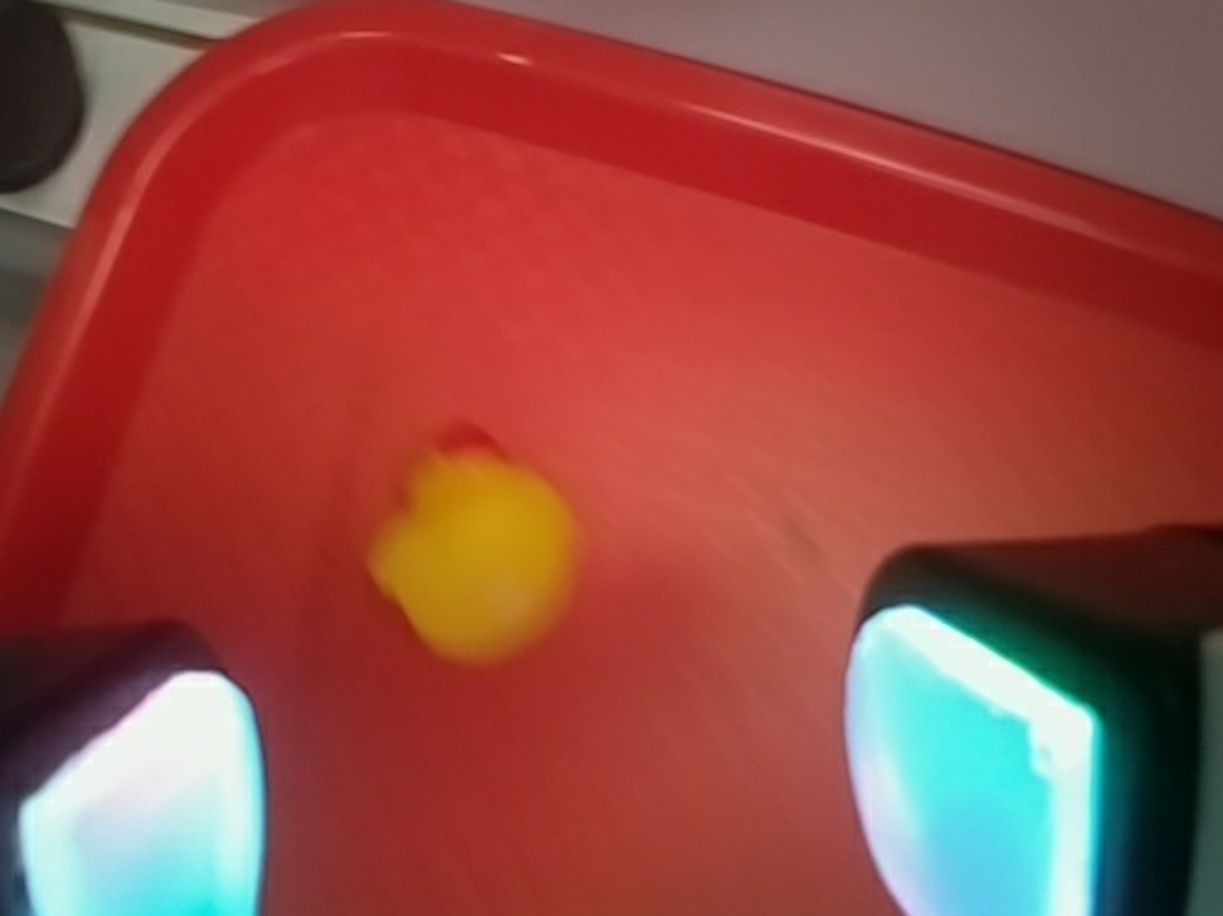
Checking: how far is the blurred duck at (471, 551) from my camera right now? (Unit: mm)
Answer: About 129 millimetres from the camera.
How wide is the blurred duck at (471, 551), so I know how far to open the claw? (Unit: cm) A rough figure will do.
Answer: Maybe 3 centimetres.
